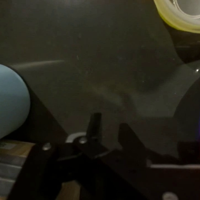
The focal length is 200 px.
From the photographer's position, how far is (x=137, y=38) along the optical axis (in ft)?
0.600

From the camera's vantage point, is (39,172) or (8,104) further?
(8,104)

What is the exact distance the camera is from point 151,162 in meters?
0.202

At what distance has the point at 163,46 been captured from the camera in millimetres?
180

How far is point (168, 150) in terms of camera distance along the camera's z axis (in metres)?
0.196

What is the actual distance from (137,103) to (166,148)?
53 millimetres

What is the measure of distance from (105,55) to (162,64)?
0.176 ft

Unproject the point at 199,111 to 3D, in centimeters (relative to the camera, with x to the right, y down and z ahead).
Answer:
(9.4, 1.1, 18.3)

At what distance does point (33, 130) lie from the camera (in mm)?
223

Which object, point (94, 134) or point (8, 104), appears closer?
point (94, 134)

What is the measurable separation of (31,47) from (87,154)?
0.142 m

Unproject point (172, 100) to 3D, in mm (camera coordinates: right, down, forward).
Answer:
(69, 1, 187)

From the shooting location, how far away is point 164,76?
0.184 meters

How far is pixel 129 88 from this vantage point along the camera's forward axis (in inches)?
7.62

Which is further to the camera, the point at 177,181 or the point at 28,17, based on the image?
the point at 28,17

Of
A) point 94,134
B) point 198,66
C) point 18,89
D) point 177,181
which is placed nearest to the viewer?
point 177,181

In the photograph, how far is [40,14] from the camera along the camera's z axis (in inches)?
7.77

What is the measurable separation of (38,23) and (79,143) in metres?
0.137

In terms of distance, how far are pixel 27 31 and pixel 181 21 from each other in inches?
5.72

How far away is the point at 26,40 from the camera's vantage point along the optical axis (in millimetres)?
205

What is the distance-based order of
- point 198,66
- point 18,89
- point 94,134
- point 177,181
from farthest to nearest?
1. point 18,89
2. point 198,66
3. point 94,134
4. point 177,181

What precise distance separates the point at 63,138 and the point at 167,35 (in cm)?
14.5

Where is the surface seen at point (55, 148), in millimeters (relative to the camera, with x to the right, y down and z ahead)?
(-23, 25, 110)
